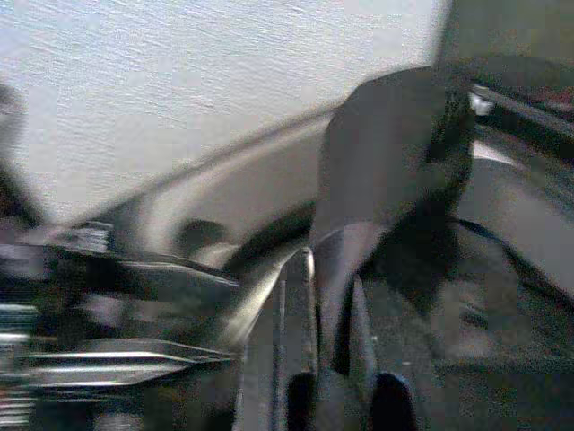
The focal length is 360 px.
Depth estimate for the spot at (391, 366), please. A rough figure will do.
~0.06 m
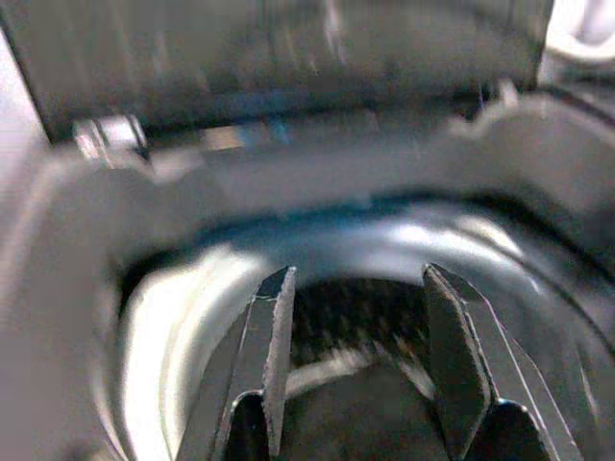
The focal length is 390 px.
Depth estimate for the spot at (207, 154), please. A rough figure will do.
~0.32 m
